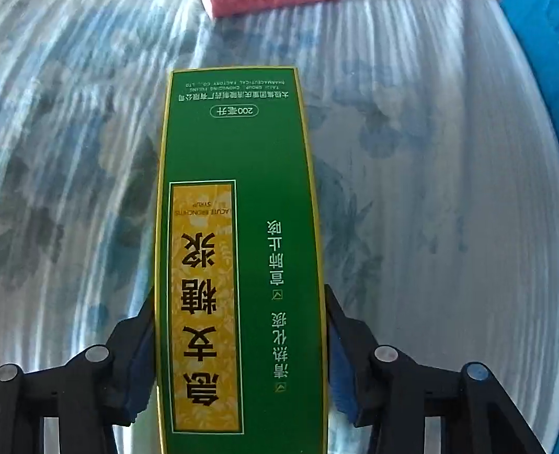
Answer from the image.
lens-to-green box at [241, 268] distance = 9.8 cm
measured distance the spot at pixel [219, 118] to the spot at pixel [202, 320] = 6.9 cm
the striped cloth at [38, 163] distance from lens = 16.1 cm
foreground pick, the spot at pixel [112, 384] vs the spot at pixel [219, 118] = the spot at pixel [112, 384]
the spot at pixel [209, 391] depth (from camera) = 8.5 cm
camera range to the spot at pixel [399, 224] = 16.6 cm
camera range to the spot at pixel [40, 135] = 16.6 cm
